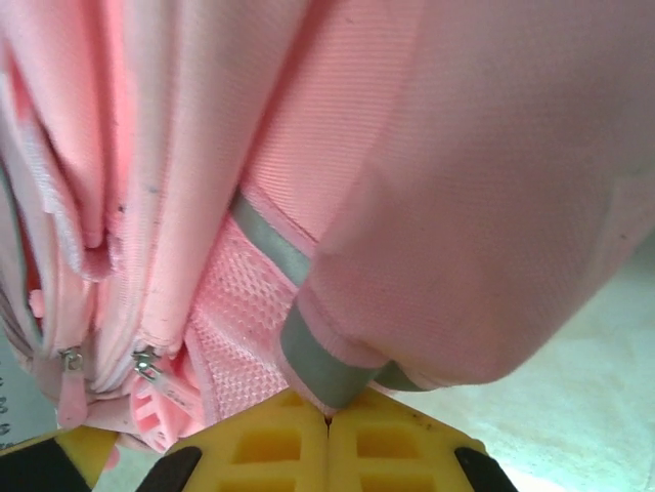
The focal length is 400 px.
- TCP line-up move for the grey strip seen at [335, 381]: Right: 0.001 m; up: 0.020 m.
- offset from gripper axis to the pink backpack fabric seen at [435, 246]: Right: 0.017 m; up: 0.043 m.
